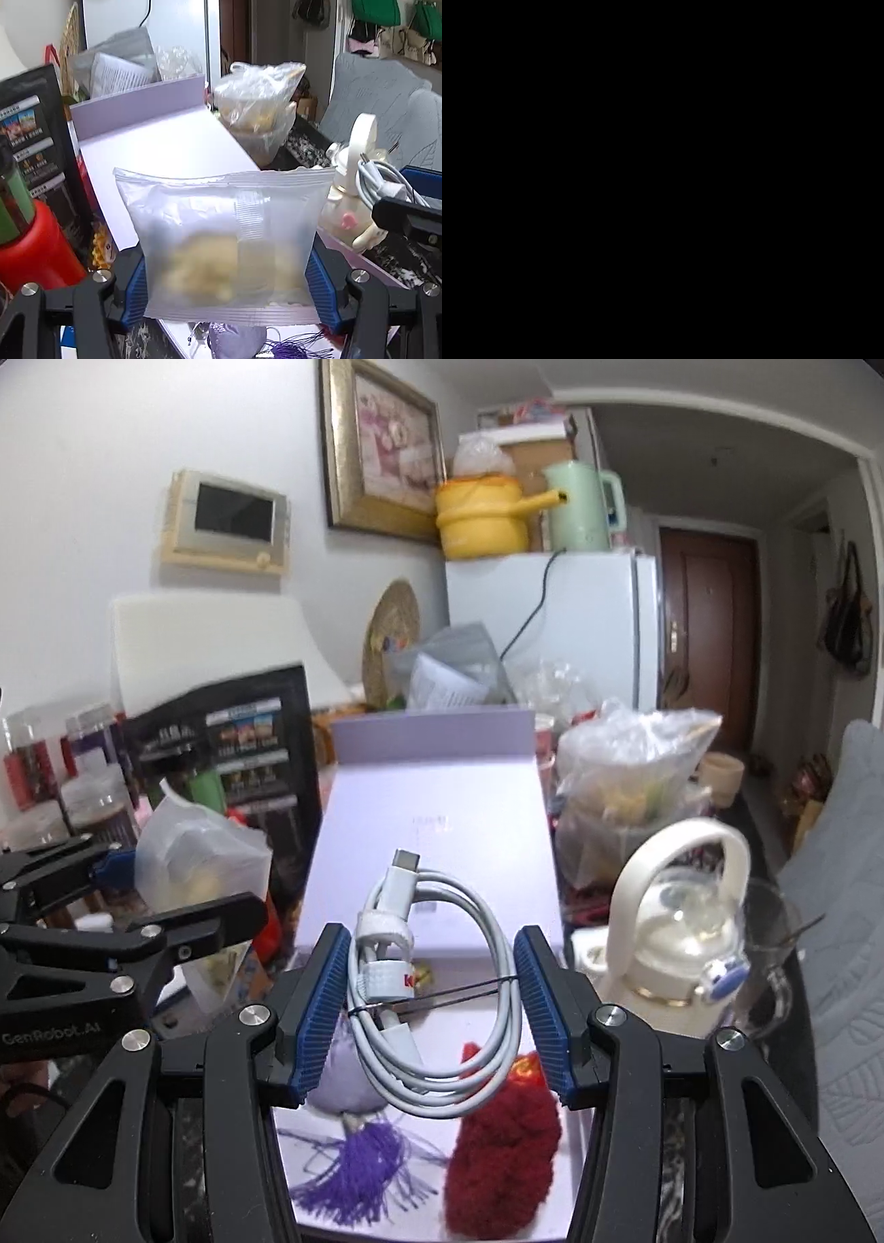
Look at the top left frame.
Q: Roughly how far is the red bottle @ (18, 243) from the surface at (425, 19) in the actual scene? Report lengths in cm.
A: 263.1 cm.
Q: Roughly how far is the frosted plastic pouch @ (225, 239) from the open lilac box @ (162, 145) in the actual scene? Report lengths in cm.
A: 29.9 cm.
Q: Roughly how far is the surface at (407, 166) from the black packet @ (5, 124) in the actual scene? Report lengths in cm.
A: 38.9 cm.
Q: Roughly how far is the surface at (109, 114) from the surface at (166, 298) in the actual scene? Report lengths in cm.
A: 32.3 cm.
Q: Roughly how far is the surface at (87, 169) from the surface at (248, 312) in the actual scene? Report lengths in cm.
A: 29.8 cm.
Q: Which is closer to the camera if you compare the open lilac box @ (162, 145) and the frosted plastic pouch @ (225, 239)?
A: The frosted plastic pouch.
